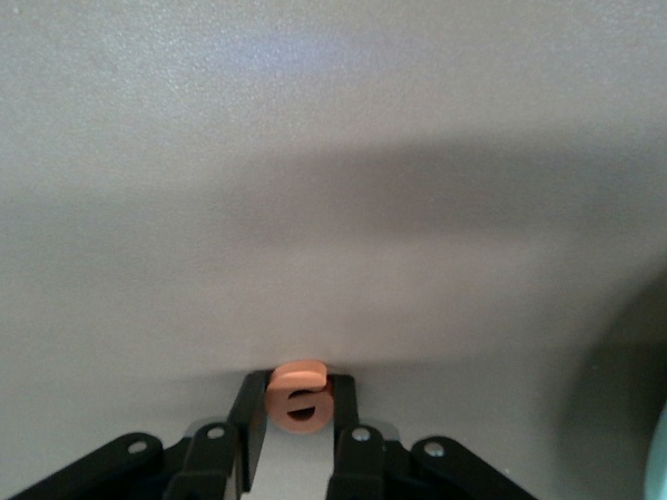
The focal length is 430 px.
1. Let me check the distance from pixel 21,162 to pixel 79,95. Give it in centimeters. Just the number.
3.2
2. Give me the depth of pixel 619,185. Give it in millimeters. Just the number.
132
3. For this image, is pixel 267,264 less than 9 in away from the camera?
Yes
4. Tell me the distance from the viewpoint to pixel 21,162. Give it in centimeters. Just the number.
14.1
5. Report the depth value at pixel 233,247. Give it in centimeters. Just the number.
14.5
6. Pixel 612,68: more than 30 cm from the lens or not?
No
